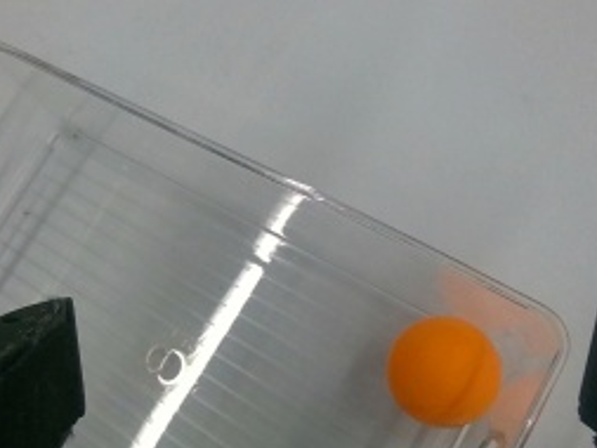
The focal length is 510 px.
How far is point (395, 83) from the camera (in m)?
0.251
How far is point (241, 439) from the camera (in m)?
0.227
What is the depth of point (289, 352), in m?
0.231
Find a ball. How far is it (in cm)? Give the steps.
Location: (444, 369)
Edges: (385, 372), (501, 372)
Size in pixels = 501 - 385 = 116 px
True size ~ 4.0 cm
Distance = focal length * true size / size in pixels = 510 * 4.0 / 116 = 17.6 cm
